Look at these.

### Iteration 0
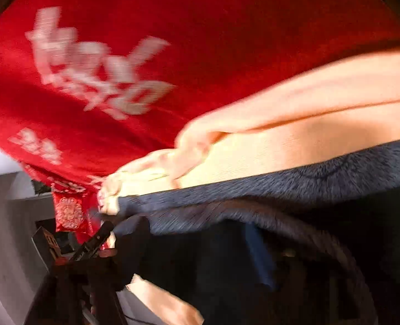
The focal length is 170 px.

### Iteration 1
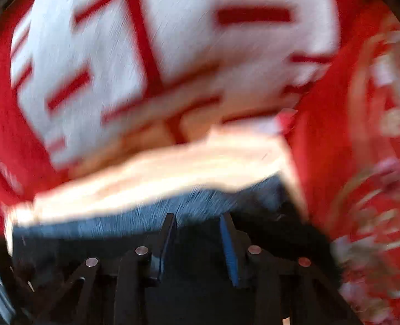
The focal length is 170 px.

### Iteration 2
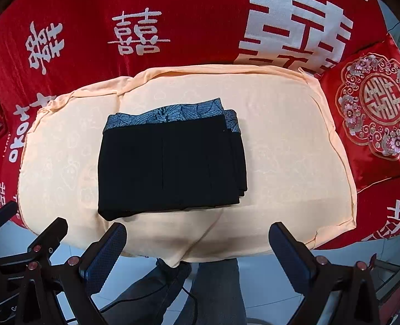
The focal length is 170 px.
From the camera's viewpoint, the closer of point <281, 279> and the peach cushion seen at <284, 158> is the peach cushion seen at <284, 158>.
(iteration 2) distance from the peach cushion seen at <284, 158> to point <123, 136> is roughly 0.39m
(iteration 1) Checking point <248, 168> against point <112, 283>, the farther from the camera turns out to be point <248, 168>.
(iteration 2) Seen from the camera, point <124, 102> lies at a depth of 0.50m.
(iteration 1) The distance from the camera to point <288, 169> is 0.18m.
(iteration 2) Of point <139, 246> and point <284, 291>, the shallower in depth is point <139, 246>.
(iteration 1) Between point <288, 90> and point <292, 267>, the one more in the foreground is point <292, 267>.
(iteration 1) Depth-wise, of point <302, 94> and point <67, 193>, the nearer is point <302, 94>.
